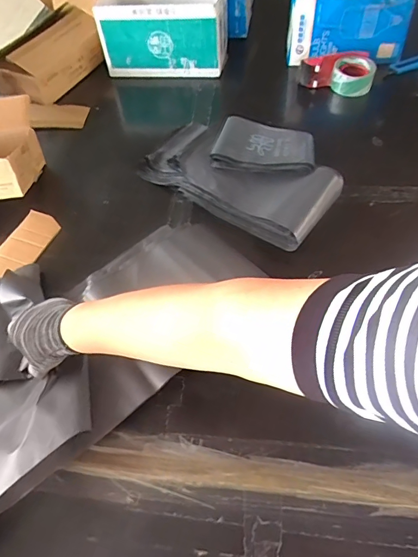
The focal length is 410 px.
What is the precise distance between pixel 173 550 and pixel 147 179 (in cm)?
65.9

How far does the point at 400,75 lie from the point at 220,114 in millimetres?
470

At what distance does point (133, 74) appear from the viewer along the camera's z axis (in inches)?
44.22

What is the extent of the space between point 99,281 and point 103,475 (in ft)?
1.009

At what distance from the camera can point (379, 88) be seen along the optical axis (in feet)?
3.144

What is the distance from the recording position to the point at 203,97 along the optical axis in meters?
1.116

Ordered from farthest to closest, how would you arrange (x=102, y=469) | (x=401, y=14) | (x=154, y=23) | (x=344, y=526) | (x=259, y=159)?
1. (x=154, y=23)
2. (x=401, y=14)
3. (x=259, y=159)
4. (x=102, y=469)
5. (x=344, y=526)

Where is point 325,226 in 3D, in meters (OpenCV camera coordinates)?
(0.221, -0.098, 0.777)

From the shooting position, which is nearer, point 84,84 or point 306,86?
point 306,86

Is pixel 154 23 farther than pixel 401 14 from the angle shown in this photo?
Yes

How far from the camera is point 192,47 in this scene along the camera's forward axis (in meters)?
1.039

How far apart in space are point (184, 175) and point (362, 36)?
59.0 centimetres

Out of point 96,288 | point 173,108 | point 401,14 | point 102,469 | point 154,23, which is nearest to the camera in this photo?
point 102,469

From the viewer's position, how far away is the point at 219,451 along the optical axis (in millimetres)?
525

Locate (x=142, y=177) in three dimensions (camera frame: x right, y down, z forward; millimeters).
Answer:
(-142, -215, 865)

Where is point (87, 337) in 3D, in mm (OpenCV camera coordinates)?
(-134, 66, 452)

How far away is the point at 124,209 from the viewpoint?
0.839 meters

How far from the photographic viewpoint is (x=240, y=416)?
0.550 metres

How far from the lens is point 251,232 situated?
74.4 centimetres

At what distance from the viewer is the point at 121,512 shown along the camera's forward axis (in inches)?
19.01

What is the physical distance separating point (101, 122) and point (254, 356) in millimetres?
842

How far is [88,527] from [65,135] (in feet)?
2.850

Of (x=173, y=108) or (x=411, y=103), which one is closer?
(x=411, y=103)
